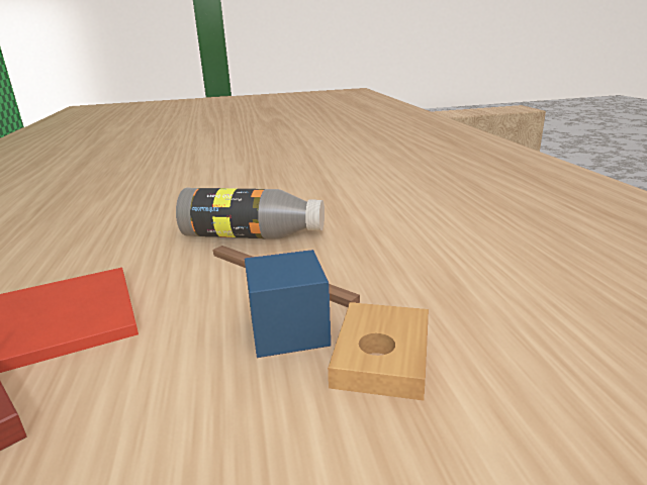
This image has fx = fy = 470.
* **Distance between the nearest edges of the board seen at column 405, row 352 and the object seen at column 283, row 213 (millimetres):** 134 mm
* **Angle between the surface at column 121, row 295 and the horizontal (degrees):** 0 degrees
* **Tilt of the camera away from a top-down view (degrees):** 66 degrees
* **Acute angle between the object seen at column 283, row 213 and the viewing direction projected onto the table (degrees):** 79 degrees
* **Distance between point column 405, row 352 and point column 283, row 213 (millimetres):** 210 mm
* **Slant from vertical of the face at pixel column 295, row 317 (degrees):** 0 degrees
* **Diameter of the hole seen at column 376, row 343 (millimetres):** 22 mm
